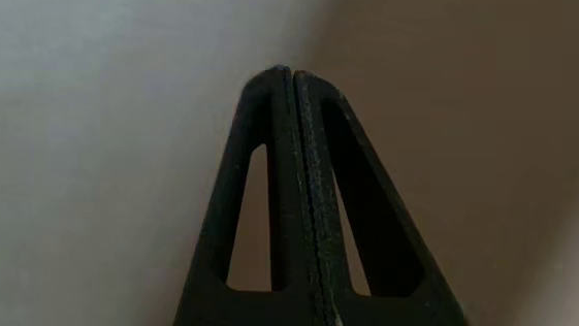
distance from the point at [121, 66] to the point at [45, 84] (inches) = 1
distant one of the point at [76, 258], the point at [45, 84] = point at [76, 258]
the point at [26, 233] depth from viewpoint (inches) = 9
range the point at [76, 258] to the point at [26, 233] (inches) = 1
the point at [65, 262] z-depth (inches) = 9
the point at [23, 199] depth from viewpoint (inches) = 9
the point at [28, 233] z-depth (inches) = 9
